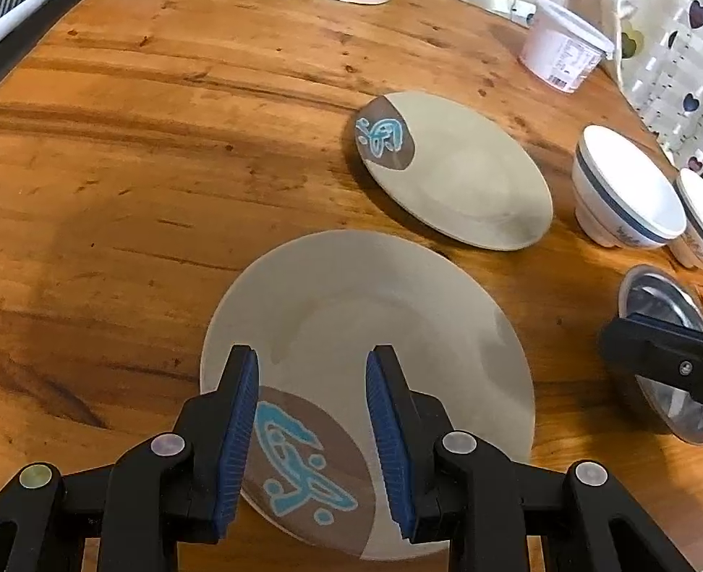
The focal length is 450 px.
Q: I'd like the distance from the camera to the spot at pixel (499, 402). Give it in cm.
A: 19.8 centimetres
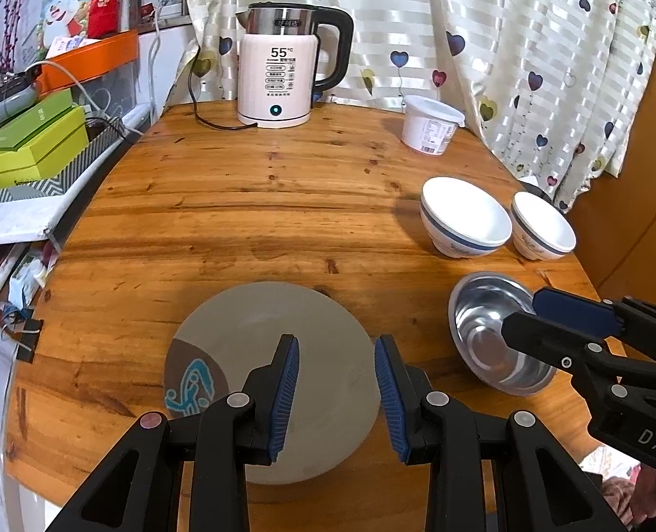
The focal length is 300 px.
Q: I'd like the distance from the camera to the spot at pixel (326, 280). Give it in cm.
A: 28.3 centimetres
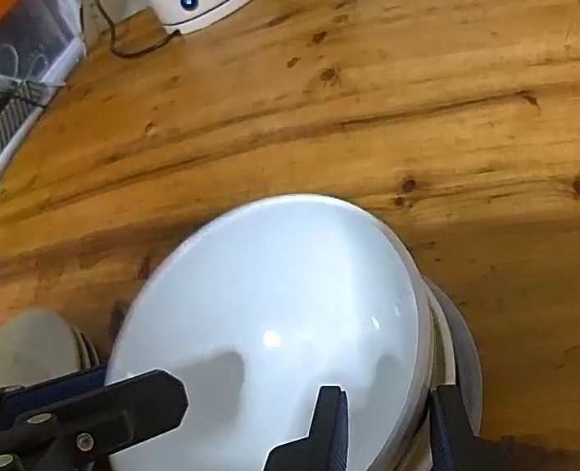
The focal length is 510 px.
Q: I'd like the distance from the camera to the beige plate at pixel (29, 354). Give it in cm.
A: 28.7 centimetres
